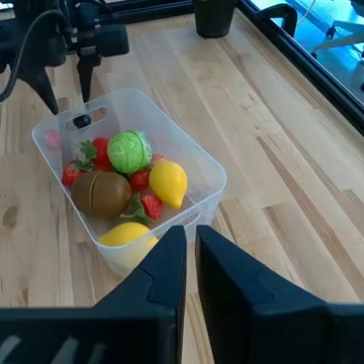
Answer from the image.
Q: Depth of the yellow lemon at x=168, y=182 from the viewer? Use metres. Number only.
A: 0.328
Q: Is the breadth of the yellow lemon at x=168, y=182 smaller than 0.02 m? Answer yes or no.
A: No.
